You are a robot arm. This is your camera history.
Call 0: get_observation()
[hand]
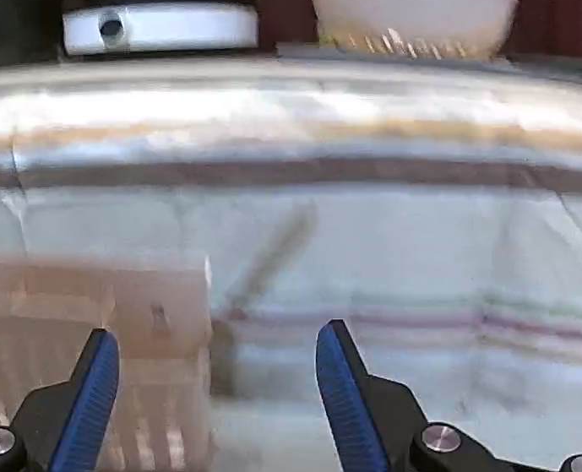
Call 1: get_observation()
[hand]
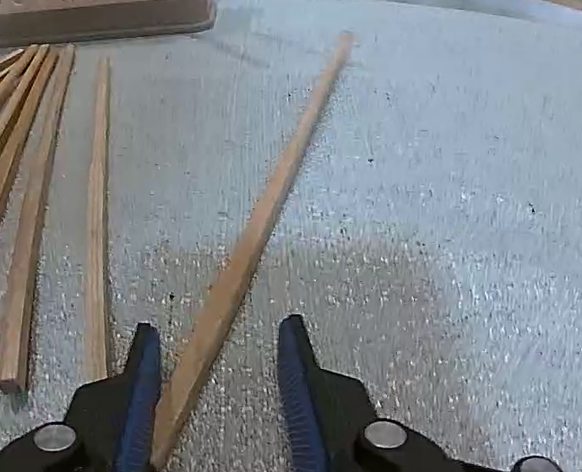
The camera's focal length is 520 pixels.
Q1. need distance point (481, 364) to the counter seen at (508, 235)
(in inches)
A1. 2.3

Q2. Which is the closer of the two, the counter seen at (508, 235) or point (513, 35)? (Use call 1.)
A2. counter seen at (508, 235)

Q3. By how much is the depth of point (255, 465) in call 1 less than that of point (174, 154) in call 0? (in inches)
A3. 12.7

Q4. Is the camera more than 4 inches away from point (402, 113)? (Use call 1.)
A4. yep

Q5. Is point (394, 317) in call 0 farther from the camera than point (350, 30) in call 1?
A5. yep

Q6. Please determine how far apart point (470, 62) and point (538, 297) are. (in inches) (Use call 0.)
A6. 9.4

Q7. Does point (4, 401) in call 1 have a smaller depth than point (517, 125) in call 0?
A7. yep

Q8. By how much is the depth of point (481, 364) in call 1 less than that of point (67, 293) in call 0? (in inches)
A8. 7.2

